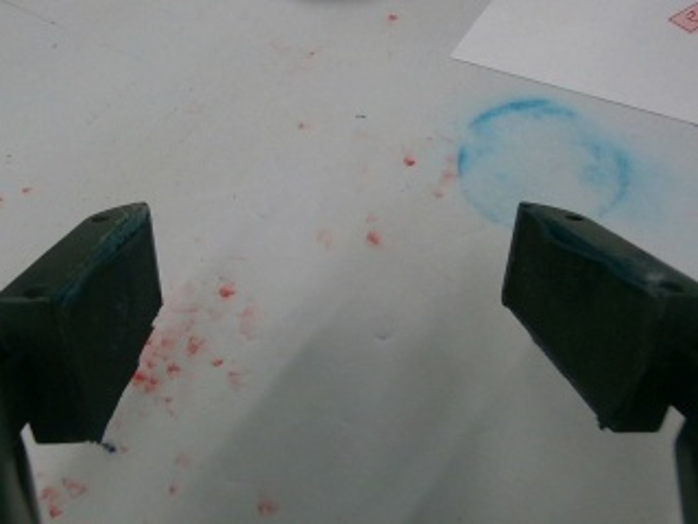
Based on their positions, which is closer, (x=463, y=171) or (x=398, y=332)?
(x=398, y=332)

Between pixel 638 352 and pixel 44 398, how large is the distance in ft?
0.29

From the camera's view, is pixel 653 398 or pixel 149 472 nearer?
pixel 653 398

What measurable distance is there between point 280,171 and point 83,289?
93 millimetres

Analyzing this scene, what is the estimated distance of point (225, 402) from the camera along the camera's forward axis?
12.1cm

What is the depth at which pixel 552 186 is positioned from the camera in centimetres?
13.8

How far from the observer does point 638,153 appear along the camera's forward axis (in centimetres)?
13.9

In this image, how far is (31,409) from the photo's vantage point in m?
0.07

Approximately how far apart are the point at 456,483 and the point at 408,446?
0.041 feet

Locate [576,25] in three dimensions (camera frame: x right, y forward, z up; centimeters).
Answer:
(7.7, 16.7, 8.0)

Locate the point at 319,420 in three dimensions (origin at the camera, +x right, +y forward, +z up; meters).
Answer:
(-0.007, 0.116, -0.039)

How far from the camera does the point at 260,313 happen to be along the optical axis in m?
0.13

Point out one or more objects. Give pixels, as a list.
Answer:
- smudged blue ring [546,164]

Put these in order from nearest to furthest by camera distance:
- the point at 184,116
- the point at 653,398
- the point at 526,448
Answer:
1. the point at 653,398
2. the point at 526,448
3. the point at 184,116

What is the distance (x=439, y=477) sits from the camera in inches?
4.22

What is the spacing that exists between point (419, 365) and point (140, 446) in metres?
0.07

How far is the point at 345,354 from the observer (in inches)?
4.86

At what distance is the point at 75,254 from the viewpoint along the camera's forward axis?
78 mm
